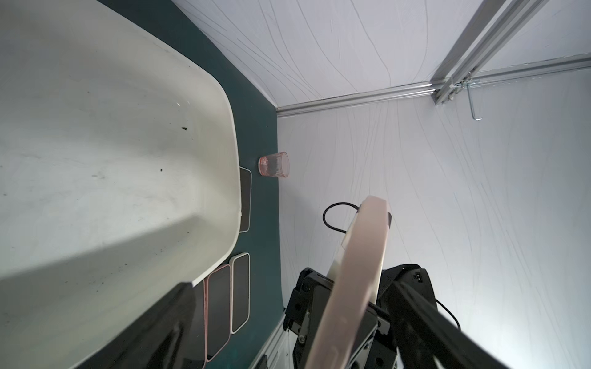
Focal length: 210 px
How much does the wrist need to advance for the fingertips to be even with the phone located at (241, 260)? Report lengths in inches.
11.8 inches.
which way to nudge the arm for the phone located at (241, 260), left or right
Left.
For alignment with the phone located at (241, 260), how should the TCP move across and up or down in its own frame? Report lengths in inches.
4.8 inches left; 12.0 inches down.
